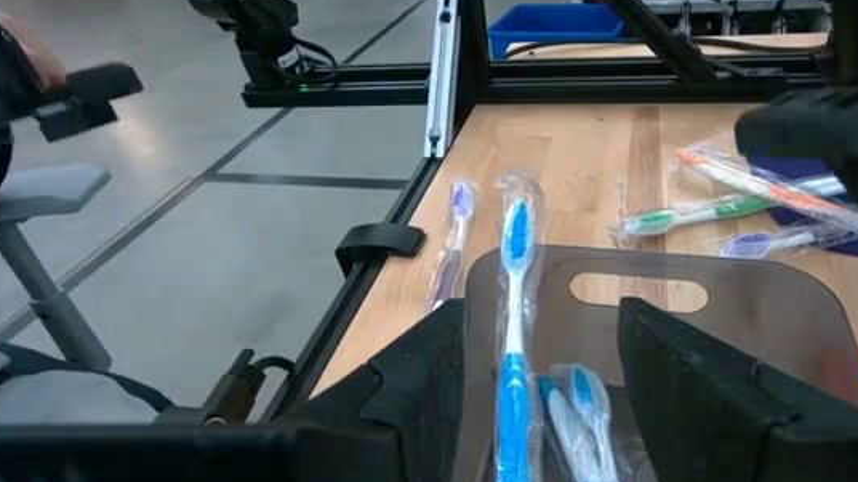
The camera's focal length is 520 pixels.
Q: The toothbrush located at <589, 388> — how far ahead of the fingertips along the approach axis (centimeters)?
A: approx. 10.0cm
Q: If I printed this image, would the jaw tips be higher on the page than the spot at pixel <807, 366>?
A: yes
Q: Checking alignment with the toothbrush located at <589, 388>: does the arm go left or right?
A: right
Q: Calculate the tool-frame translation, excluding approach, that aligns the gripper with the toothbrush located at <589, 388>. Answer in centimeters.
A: right 3.5cm and down 9.6cm
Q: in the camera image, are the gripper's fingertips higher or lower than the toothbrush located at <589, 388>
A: higher
